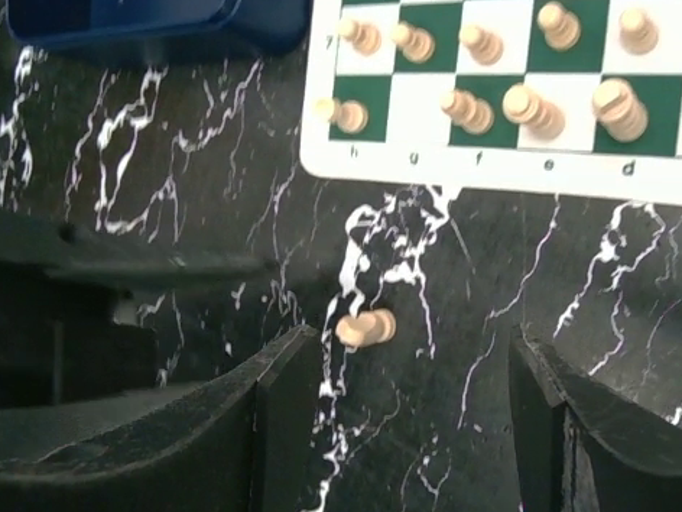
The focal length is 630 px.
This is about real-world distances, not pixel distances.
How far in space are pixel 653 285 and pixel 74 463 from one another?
0.842ft

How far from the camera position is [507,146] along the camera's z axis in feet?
0.989

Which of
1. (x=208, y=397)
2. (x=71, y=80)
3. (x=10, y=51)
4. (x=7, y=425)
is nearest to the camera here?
(x=208, y=397)

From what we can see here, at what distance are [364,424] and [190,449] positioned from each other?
0.284 m

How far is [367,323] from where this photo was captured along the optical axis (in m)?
0.320

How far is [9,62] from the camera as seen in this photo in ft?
1.720

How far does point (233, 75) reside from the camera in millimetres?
400

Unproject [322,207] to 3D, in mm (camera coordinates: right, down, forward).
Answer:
(-9, -28, 365)

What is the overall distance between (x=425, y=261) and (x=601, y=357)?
10.3cm

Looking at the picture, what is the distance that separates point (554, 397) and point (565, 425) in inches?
0.43

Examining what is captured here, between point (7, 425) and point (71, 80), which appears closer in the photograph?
point (7, 425)

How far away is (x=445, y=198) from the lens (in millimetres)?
321

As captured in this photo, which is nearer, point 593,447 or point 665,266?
point 593,447

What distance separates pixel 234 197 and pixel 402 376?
0.505 ft

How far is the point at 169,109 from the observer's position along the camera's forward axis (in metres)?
0.431

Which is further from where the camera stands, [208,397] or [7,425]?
[7,425]

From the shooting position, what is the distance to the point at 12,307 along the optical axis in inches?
10.39

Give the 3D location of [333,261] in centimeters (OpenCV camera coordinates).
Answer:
(-0.3, 0.3, 36.1)

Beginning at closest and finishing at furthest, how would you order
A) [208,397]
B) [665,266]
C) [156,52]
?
[208,397] < [665,266] < [156,52]

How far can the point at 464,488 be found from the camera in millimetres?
319

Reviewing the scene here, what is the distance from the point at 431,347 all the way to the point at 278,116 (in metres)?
0.164

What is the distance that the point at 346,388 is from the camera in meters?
0.358

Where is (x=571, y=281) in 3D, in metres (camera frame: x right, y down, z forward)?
(0.110, 0.012, 0.286)
